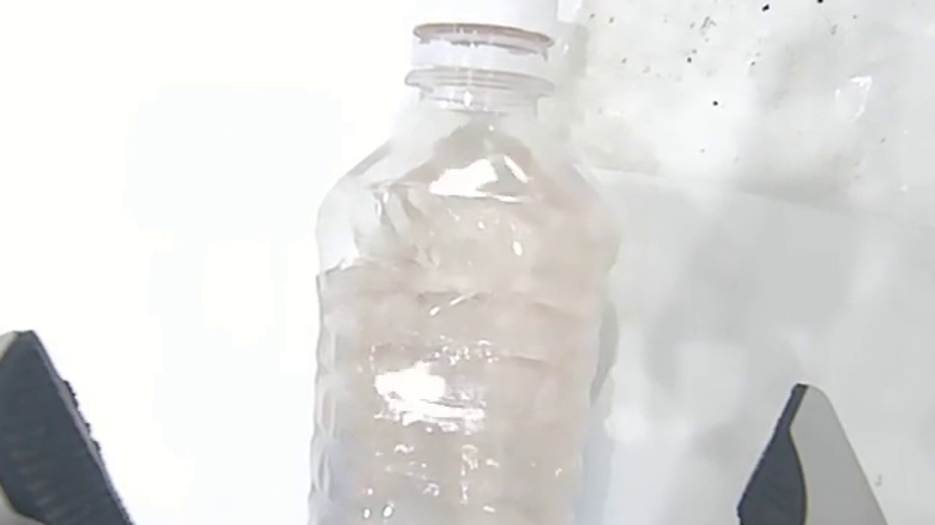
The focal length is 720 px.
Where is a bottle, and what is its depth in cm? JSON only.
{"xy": [467, 249], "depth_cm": 14.0}
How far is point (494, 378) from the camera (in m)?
0.15
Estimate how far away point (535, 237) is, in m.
0.14
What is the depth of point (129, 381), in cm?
23.0
